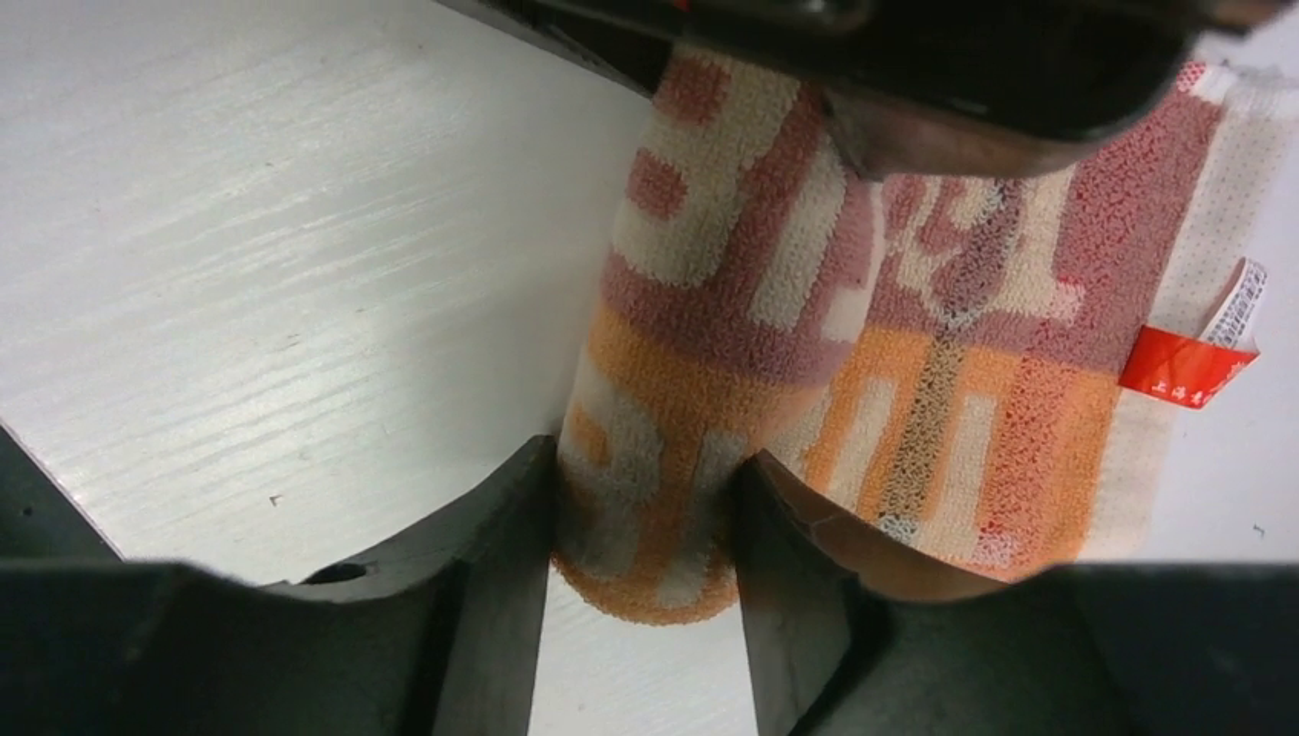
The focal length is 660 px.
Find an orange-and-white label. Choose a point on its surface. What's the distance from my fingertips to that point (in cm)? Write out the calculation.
Where the fingertips would meet: at (639, 445), depth ~ 15.0 cm
Orange-and-white label: at (1178, 371), depth ~ 15.3 cm
Ahead = object depth - fingertip depth = 15.3 - 15.0 = 0.3 cm
Right of the fingertips ~ 12.6 cm
Down from the fingertips ~ -1.6 cm
Total distance = sqrt(ahead**2 + right**2 + down**2) = sqrt(0.3**2 + 12.6**2 + (-1.6)**2) = 12.7 cm
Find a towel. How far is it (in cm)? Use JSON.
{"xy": [809, 298], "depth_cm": 11.0}
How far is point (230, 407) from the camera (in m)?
0.134
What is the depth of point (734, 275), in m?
0.106
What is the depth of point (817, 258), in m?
0.107
